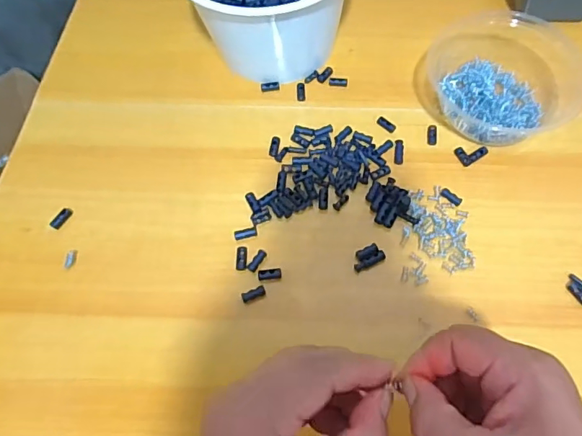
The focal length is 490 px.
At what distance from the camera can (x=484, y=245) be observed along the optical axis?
0.392 meters

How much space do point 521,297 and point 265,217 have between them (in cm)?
21.5

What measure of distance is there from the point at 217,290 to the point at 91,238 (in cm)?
12.1

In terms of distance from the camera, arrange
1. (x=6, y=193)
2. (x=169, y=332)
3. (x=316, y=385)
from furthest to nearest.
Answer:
(x=6, y=193), (x=169, y=332), (x=316, y=385)

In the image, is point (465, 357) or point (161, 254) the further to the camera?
point (161, 254)

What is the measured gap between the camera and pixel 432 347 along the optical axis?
0.830 ft

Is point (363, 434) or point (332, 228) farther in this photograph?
point (332, 228)

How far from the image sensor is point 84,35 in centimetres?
53.4

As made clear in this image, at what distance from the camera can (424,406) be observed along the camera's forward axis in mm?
233

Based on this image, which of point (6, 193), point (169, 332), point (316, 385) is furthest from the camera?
point (6, 193)

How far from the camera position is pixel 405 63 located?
0.477 m

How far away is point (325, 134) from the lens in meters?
0.445

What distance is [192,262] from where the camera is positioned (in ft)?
1.344

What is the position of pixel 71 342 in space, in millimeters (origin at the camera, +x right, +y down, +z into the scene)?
(-164, 92, 397)

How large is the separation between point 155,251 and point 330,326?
15.8cm

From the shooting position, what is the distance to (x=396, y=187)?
0.414 m

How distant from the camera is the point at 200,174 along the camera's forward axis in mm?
444

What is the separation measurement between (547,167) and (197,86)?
346mm

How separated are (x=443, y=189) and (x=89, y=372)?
1.023ft

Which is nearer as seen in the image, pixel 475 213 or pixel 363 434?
pixel 363 434

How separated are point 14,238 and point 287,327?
242mm

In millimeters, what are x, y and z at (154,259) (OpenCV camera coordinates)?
(-110, 32, 417)

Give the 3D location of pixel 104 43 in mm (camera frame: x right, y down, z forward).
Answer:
(-202, -193, 536)
